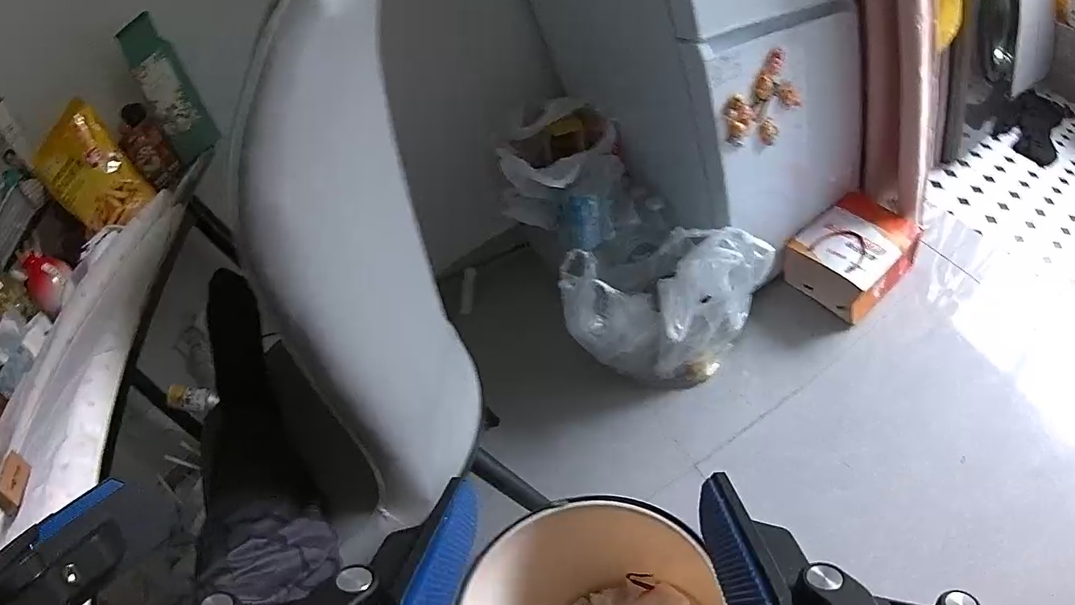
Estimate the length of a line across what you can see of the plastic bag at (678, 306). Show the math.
Physical size ≈ 33.2 cm
Opposite edges: (563, 306), (750, 306)
Size in pixels = 750 - 563 = 187 px
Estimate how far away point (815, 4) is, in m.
0.623
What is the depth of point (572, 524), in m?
0.440
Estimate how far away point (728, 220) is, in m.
0.827
